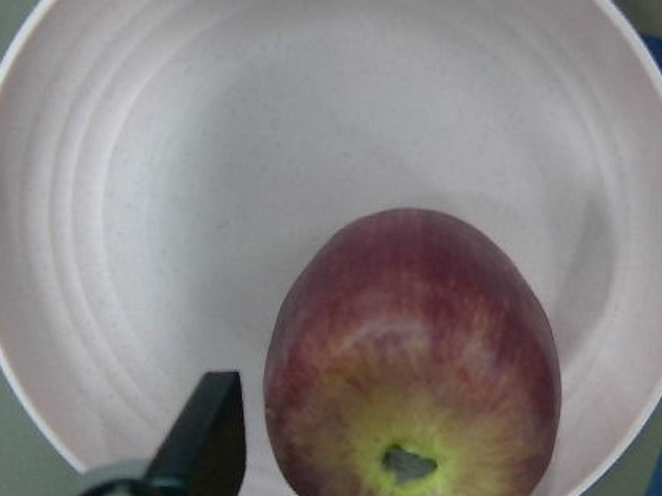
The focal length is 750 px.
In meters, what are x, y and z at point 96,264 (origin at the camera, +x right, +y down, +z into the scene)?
(-0.070, 0.005, 0.233)

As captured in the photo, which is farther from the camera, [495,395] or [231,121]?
[231,121]

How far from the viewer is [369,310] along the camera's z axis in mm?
164

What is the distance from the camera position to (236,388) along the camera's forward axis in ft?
0.472

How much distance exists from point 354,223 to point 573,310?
2.76 inches

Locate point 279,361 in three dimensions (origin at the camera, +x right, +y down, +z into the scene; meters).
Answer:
(-0.012, 0.026, 0.176)

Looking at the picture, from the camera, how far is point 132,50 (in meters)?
0.208

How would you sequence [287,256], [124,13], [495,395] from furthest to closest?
[287,256] → [124,13] → [495,395]

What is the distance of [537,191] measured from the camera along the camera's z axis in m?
0.209

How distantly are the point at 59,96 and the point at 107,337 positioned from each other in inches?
2.93

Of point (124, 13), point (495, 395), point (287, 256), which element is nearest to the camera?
point (495, 395)

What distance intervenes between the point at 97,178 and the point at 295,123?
61 mm

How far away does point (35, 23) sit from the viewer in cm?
19.0

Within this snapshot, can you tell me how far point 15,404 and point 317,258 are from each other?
124mm

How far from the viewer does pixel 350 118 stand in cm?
21.1

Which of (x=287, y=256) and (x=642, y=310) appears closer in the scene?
(x=642, y=310)

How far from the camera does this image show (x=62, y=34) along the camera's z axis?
19.7 cm

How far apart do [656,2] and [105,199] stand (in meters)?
0.167

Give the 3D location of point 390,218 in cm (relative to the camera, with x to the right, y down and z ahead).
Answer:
(1.6, -0.8, 20.1)

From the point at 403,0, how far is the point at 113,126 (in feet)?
0.295

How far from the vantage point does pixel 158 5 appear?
200 millimetres

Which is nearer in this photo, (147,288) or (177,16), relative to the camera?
(177,16)

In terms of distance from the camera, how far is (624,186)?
0.196 metres
